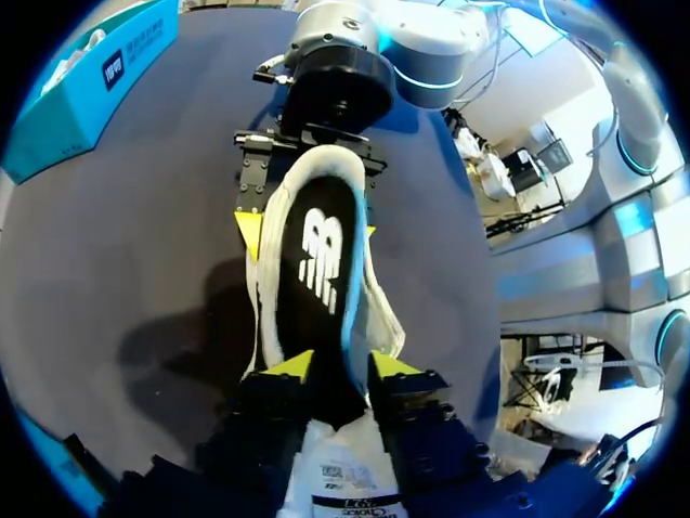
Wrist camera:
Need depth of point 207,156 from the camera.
8.0 inches.
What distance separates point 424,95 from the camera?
9.6 inches.
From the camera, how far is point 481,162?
73.5 inches.
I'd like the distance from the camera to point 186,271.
6.8 inches.
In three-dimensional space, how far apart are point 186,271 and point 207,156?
5.1 inches.
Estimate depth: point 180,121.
7.7 inches.
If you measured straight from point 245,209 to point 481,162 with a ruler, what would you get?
95.9 inches.
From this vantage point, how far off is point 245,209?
5.9 inches.
